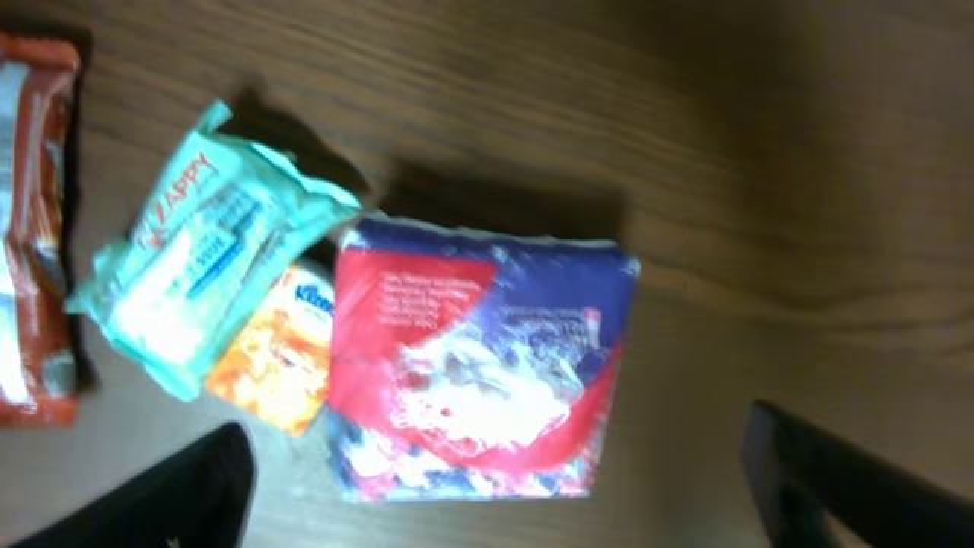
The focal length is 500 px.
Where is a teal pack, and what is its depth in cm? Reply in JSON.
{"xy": [238, 212], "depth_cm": 20.5}
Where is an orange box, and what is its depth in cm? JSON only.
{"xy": [268, 375], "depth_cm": 22.7}
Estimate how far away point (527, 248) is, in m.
0.20
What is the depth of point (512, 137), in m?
0.26
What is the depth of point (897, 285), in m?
0.32
